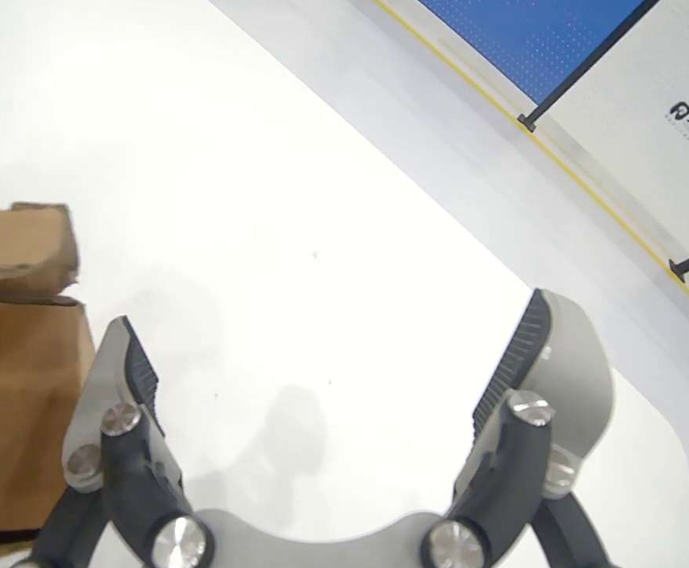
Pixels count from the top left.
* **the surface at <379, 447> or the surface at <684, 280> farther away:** the surface at <684, 280>
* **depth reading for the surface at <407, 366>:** 1.0ft
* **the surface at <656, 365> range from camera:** 6.5ft
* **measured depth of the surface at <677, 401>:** 6.3ft
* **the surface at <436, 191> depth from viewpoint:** 5.8ft
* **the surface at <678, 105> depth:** 7.3ft
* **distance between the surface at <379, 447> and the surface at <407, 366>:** 0.2ft
